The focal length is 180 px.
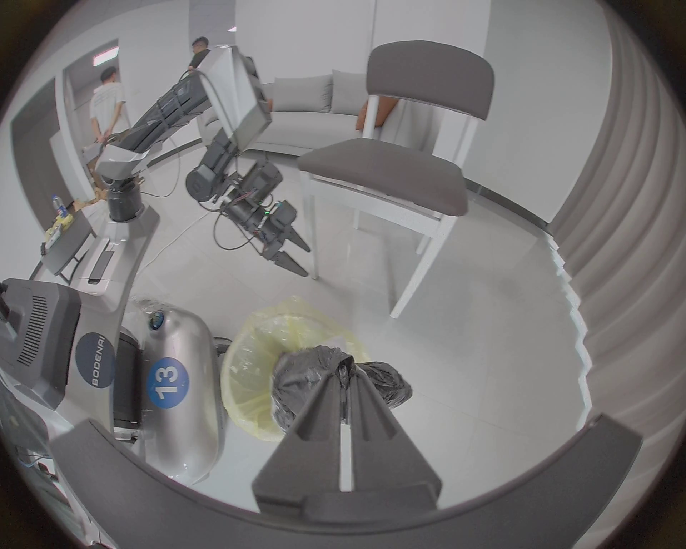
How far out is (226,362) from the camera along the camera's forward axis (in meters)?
0.282

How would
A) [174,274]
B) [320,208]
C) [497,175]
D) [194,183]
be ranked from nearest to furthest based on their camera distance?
[194,183]
[174,274]
[320,208]
[497,175]

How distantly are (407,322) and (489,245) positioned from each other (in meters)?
0.823

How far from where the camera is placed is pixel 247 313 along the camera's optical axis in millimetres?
607

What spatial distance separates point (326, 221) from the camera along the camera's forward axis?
0.959 m

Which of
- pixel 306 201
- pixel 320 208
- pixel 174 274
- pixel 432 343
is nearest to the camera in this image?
pixel 306 201

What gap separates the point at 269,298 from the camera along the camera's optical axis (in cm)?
65.2

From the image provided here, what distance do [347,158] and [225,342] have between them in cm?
64.3

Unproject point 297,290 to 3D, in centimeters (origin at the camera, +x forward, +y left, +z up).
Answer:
(68.3, 17.3, -5.5)

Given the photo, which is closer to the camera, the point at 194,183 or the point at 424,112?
the point at 194,183

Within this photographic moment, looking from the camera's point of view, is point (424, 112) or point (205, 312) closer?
point (205, 312)

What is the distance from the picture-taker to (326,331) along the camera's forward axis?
340 millimetres

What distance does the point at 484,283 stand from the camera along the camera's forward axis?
747 mm

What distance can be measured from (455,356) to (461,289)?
0.310 metres

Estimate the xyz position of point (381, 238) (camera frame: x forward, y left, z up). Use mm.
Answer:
(896, -189, 181)

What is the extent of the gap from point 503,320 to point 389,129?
3.665ft

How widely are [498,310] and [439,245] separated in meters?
0.603

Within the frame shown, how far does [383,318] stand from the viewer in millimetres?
629

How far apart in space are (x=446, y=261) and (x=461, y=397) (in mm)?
593

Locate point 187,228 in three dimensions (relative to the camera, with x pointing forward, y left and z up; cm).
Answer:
(89.0, 93.7, 28.2)

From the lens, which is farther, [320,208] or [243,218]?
[320,208]

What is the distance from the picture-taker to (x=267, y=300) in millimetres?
645

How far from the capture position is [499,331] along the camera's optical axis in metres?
0.595
